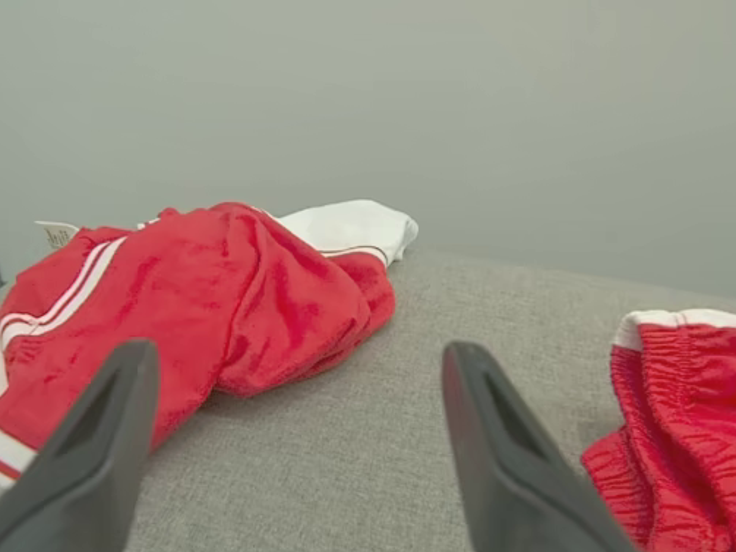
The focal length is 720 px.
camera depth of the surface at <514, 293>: 41 cm.
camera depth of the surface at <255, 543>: 24 cm.
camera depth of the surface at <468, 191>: 72 cm.
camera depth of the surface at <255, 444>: 28 cm.
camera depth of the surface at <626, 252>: 74 cm.
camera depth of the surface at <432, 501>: 26 cm.
